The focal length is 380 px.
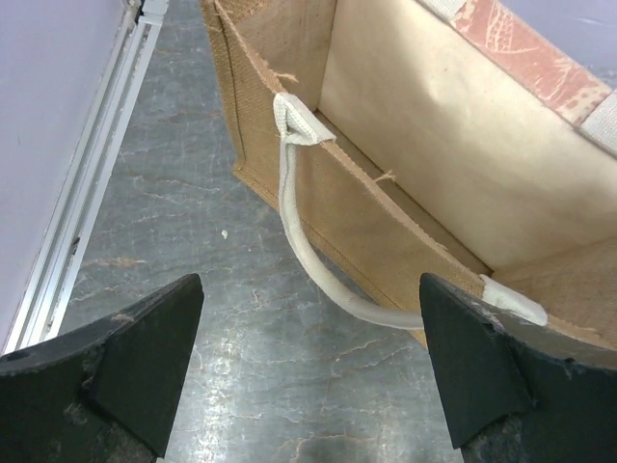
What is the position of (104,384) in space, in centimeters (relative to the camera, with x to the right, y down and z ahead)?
(-4.5, 3.3, 8.0)

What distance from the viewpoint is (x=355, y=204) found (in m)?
0.250

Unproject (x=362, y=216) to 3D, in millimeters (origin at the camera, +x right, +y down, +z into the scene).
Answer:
(33, -10, 259)

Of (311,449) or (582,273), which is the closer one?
(582,273)

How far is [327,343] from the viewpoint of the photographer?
421 millimetres

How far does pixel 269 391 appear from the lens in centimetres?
40.3

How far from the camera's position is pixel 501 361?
0.273 feet

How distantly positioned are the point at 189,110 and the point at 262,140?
0.193m

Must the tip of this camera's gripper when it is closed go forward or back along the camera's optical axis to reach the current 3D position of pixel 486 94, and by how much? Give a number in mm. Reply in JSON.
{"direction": "forward", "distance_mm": 136}

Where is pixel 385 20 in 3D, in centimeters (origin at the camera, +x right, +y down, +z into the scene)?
(5.6, -16.7, 29.7)

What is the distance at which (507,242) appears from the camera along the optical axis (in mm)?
380

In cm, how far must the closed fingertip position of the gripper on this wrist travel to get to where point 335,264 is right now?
29.4

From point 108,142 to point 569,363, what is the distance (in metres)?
0.516

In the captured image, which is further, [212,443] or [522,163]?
[212,443]

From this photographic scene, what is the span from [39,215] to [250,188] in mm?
255

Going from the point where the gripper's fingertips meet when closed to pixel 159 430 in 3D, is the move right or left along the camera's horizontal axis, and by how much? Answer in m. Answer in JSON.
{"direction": "left", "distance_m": 0.043}

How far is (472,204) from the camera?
1.224 feet

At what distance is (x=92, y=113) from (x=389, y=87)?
39.4 centimetres

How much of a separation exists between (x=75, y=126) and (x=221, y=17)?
369mm

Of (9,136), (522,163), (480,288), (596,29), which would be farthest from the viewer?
(596,29)

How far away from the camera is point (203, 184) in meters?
0.454

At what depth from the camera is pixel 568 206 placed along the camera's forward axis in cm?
30.0

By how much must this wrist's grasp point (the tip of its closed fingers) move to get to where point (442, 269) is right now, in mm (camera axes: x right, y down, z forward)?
(78, 4, 74)

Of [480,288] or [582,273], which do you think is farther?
[582,273]

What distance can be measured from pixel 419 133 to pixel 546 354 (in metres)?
0.304

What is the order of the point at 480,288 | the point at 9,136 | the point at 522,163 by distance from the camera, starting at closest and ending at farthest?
1. the point at 480,288
2. the point at 522,163
3. the point at 9,136

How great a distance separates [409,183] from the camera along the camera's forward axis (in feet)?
1.427
